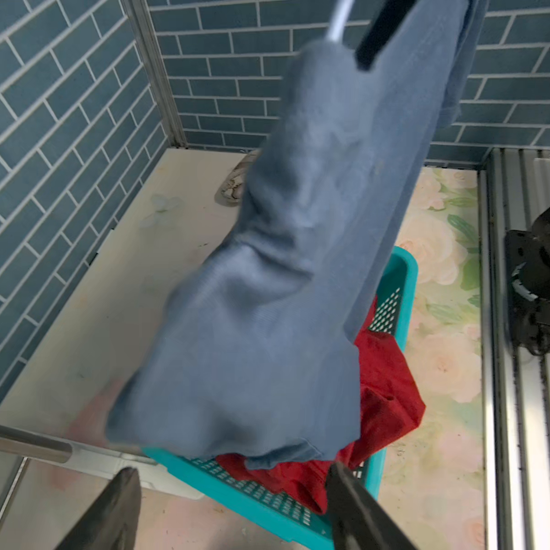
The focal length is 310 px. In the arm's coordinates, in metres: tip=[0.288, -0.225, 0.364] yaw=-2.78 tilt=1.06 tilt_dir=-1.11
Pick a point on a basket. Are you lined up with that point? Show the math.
Basket: pixel (276, 512)
Spot straight below the gripper: (277, 499)
Gap right in the image ≈ 0.000 m
Gap up in the image ≈ -0.011 m
Image right, in the arm's axes = (cos(yaw), sin(yaw)) = (cos(-2.78), sin(-2.78)) = (-0.935, -0.354)
Image up, in the arm's axes = (-sin(yaw), cos(yaw)) = (0.354, -0.935)
Move = gap right × image right + gap up × image up = 0.000 × (-0.935, -0.354) + (-0.011) × (0.354, -0.935) = (-0.004, 0.010) m
Target = tip + move = (0.288, -0.225) + (-0.004, 0.010) = (0.284, -0.215) m
Distance to move = √((-0.004)² + 0.010²) = 0.011 m
Lined up (within 0.02 m)? 0.011 < 0.02, so yes
